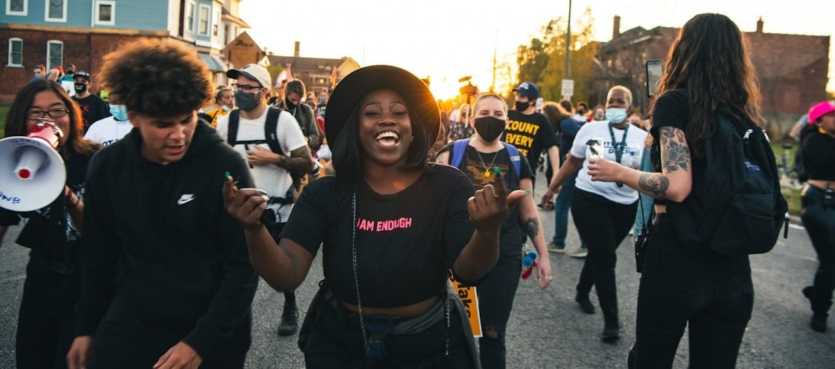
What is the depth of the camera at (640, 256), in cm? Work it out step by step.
Endpoints: (641, 234), (637, 272)
Real span ~ 20.3 cm
Apparent span = sqrt((641 - 637)**2 + (272 - 234)**2) = 38 px
Focal length ~ 600 px
Distance = focal length * real span / apparent span = 600 * 20.3 / 38 = 320.5 cm
